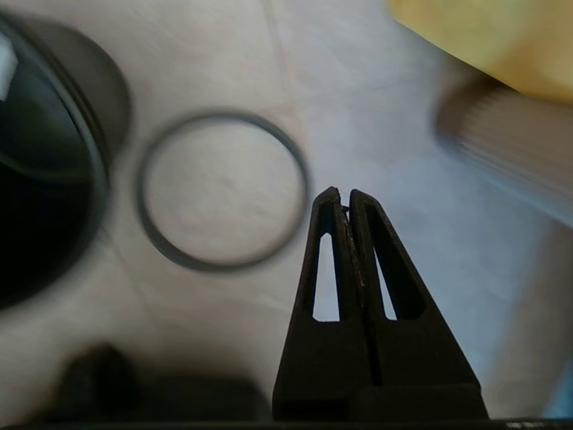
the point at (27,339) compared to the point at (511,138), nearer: The point at (511,138).
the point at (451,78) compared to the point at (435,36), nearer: The point at (435,36).
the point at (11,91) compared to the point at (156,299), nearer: The point at (11,91).
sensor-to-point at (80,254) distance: 312 millimeters.
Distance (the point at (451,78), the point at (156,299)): 581 millimeters.
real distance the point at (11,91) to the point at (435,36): 518 millimeters.
